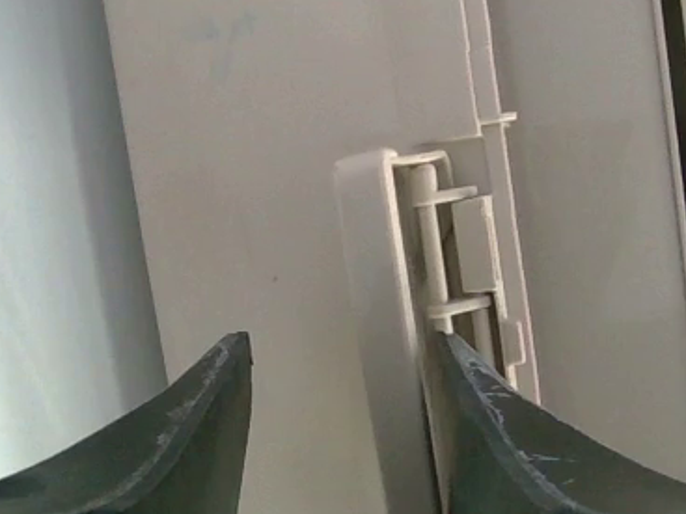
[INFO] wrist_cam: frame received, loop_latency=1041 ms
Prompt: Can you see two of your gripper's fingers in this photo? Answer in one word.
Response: Yes

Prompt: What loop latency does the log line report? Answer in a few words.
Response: 1041 ms

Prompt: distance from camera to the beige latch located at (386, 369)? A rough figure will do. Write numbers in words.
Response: fifteen centimetres

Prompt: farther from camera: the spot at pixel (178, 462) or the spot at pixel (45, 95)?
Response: the spot at pixel (45, 95)

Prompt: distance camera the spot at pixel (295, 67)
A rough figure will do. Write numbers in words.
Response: seventeen centimetres

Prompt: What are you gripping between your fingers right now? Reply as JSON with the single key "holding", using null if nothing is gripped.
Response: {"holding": null}

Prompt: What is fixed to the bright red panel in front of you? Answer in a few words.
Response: The panel is beige, not red; it has a latch-like fitting.

